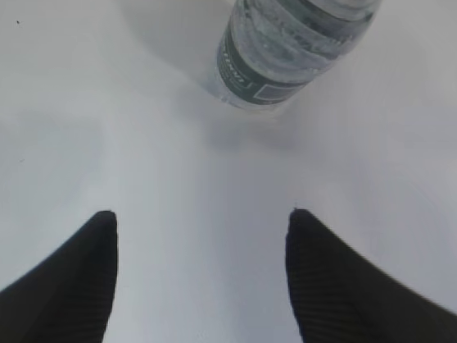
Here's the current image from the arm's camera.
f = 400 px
the bottle at <306, 4> along-axis offset from the gripper tips (metres): 0.053
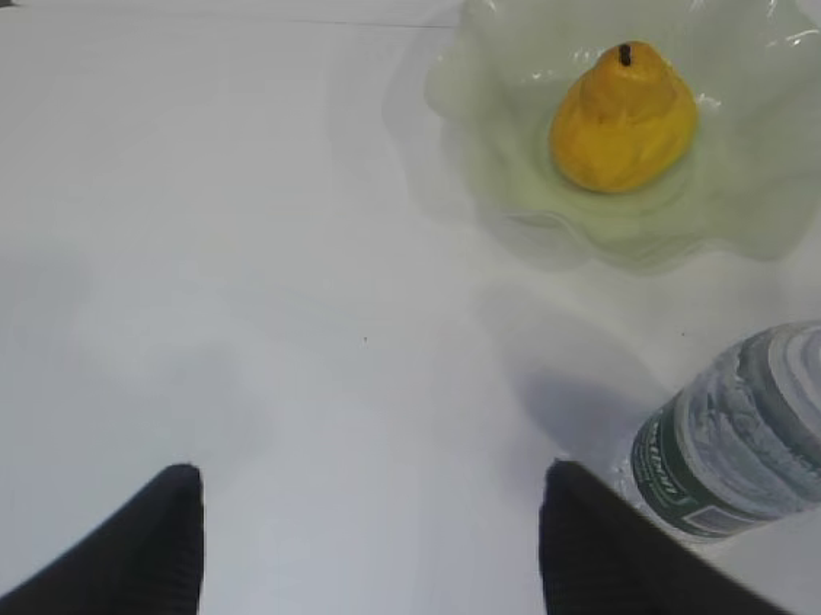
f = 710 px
the bottle at <725, 461> along-axis offset from the gripper tips (metres): 0.109
